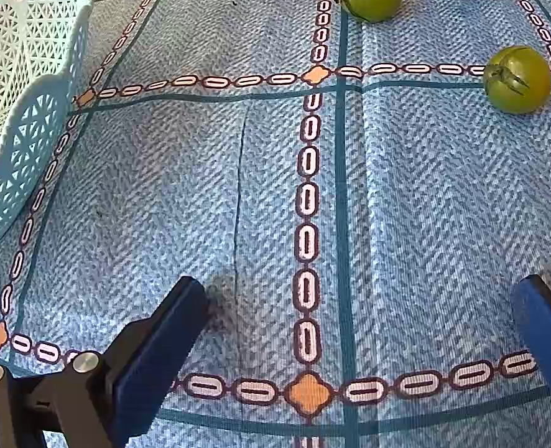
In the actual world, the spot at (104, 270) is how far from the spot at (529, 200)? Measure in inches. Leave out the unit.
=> 6.1
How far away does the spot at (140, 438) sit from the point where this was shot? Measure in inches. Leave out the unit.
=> 4.0
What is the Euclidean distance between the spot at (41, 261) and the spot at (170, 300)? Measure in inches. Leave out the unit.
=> 3.0
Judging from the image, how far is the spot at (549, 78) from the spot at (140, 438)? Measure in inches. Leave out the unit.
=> 7.6
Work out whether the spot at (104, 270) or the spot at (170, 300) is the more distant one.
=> spot at (104, 270)
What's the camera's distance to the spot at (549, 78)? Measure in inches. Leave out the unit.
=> 4.4
